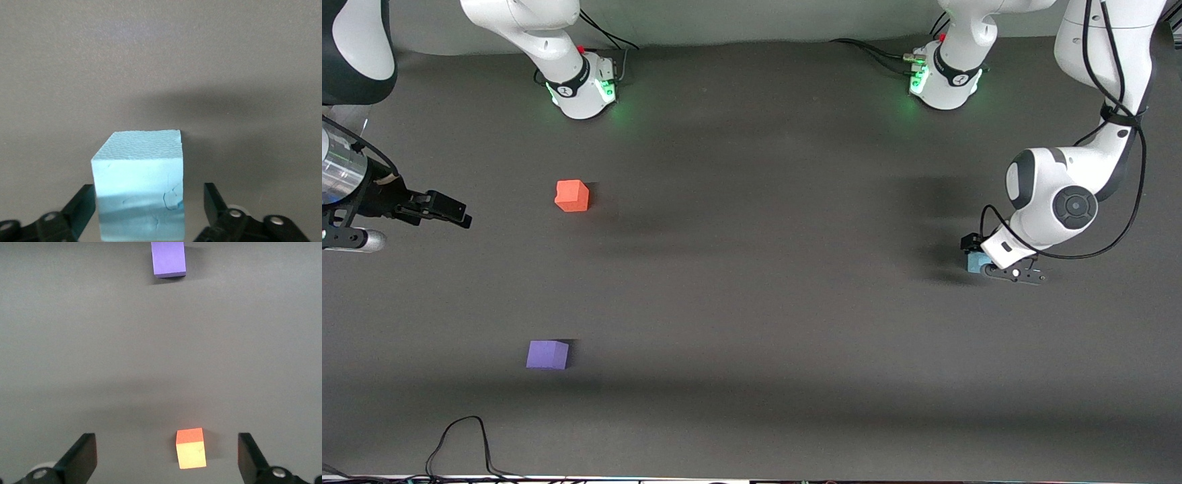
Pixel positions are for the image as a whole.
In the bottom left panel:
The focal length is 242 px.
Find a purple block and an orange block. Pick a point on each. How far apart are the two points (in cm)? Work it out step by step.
Purple block: pixel (168, 256), depth ≈ 44.7 cm
Orange block: pixel (191, 448), depth ≈ 53.2 cm
Gap across the image ≈ 39.0 cm
Depth gap = 53.2 - 44.7 = 8.5 cm
Distance = √(gap across the image² + depth gap²) = √(39.0² + 8.5²) = 39.9 cm
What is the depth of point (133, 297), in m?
0.521
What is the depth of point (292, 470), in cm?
59.0
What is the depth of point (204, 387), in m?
0.556
